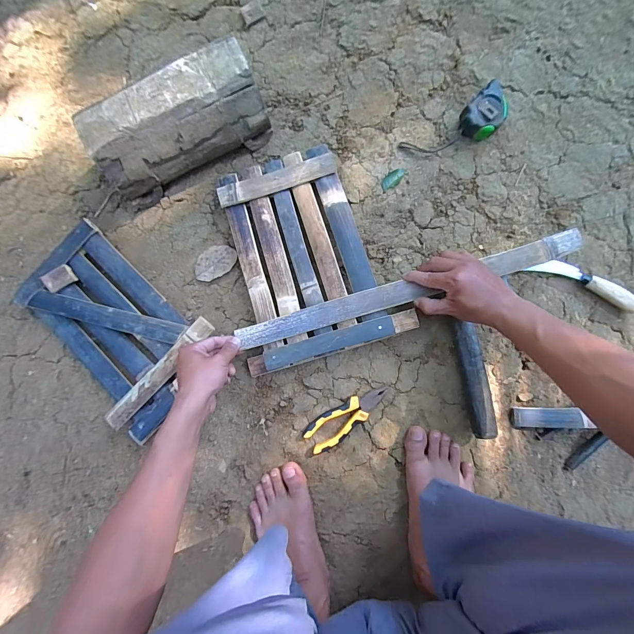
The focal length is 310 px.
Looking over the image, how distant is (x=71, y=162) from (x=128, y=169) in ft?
0.672

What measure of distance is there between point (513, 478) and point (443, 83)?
703mm

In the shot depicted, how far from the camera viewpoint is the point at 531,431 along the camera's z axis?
0.523m

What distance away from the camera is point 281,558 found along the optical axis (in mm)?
386

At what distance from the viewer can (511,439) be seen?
52.1cm

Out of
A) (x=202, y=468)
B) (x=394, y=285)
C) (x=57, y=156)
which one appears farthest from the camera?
(x=57, y=156)

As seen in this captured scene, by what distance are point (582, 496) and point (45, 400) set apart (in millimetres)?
920

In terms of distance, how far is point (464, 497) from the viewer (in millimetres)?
343

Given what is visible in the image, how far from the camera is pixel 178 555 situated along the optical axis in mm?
539

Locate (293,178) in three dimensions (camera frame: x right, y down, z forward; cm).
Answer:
(-4.0, -23.7, 53.7)

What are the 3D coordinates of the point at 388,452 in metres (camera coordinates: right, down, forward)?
(0.118, 0.222, 0.515)

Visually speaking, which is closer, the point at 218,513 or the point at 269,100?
the point at 218,513

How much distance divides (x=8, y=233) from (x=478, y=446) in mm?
936

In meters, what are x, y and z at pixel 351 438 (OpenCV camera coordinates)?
(0.056, 0.200, 0.517)

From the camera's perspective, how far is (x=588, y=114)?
56.1cm

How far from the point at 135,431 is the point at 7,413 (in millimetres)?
252

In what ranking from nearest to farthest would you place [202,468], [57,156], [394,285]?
[394,285]
[202,468]
[57,156]

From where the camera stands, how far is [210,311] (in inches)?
22.14

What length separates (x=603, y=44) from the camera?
574mm

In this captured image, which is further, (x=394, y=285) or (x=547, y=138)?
(x=547, y=138)

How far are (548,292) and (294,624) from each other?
22.64 inches

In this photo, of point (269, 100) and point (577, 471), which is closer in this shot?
point (577, 471)

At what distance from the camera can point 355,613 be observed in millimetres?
402
